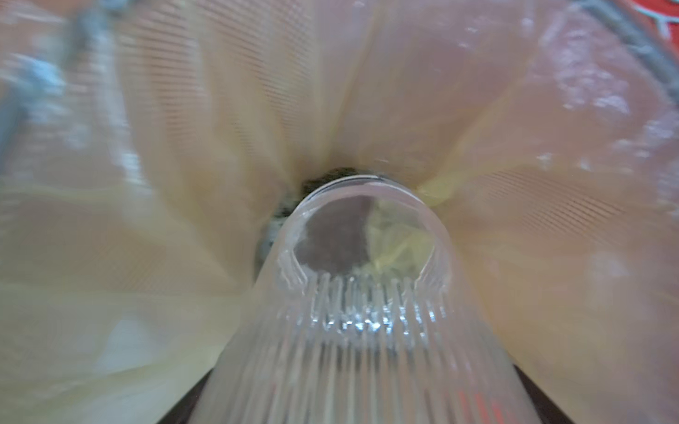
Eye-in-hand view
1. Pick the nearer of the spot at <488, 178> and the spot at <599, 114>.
spot at <599, 114>
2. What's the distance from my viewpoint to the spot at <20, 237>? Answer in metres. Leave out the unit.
0.105
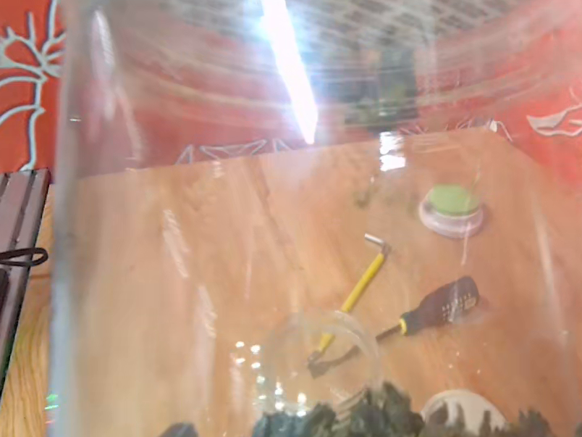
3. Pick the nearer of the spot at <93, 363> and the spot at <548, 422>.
spot at <548, 422>
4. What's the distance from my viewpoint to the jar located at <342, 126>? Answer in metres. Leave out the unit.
0.132
